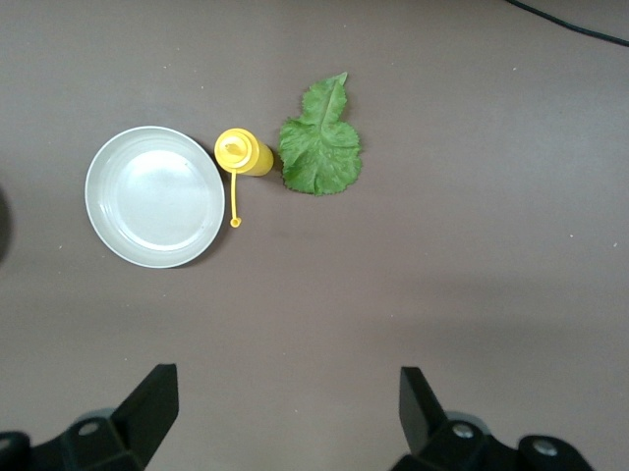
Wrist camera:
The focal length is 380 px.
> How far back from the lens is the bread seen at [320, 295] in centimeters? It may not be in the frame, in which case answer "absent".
absent
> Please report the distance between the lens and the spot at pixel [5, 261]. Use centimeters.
~57.5 cm
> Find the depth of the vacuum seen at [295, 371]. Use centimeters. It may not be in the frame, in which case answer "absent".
absent
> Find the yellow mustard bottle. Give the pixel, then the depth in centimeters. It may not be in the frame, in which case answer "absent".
[244, 153], 39.4 cm
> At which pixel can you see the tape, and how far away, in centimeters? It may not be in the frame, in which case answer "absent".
absent
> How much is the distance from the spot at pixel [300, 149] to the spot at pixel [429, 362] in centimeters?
~37.2 cm
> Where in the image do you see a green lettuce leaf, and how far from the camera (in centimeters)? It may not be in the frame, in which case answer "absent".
[321, 147], 52.9 cm
